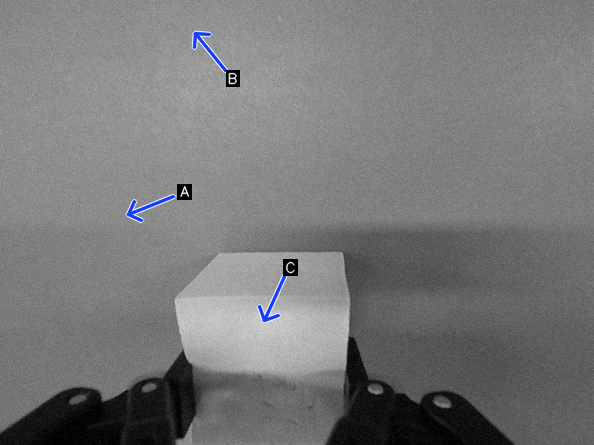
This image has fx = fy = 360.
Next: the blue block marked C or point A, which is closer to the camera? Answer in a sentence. The blue block marked C sits closer.
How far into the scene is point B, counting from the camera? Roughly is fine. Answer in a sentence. I'd say 167 mm.
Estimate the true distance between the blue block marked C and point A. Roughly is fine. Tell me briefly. Somewhere around 103 mm.
